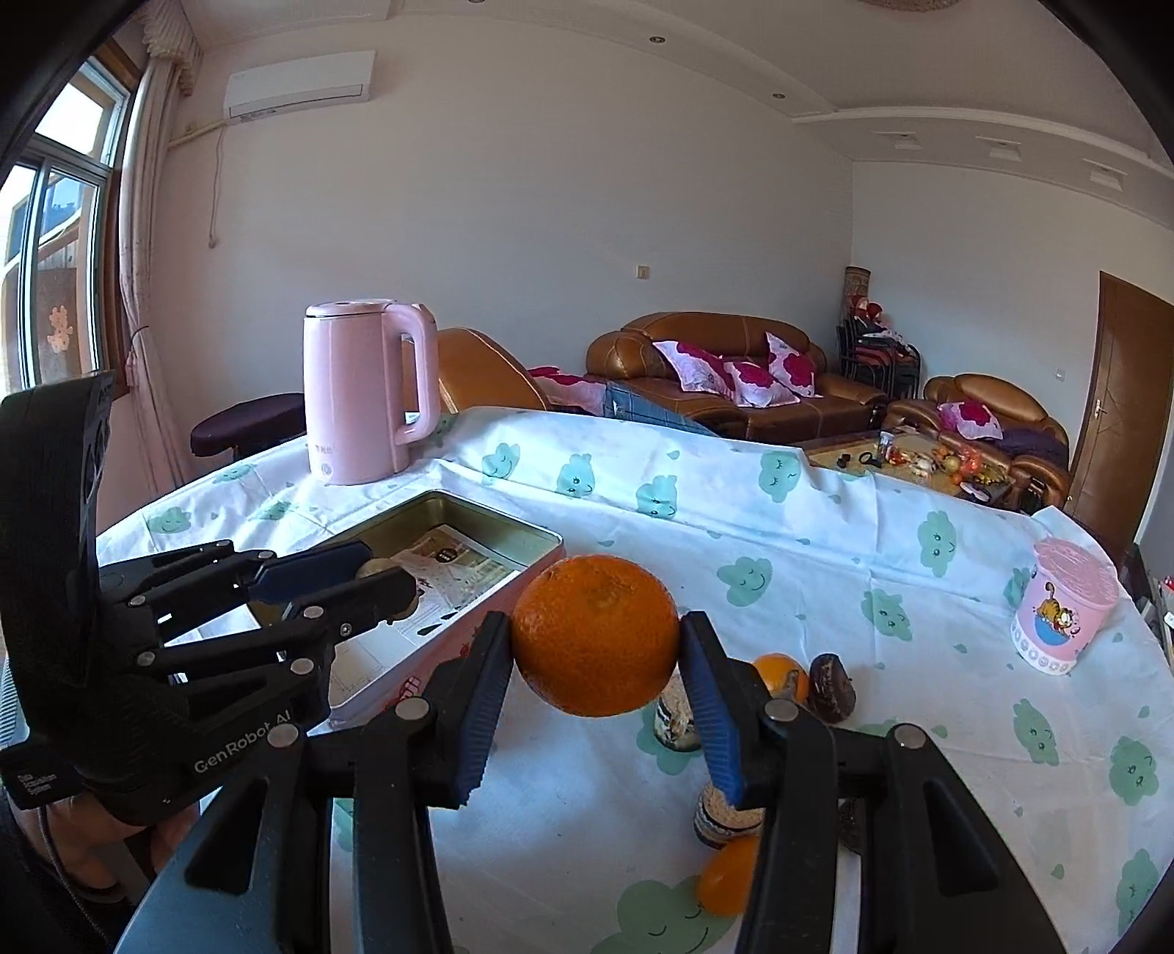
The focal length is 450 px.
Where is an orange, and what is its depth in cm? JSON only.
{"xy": [596, 630], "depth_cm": 10.4}
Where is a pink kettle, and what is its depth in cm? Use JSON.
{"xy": [360, 435], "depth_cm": 47.8}
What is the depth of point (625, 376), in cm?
237.0
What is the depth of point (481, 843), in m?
0.159
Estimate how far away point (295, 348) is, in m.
1.777
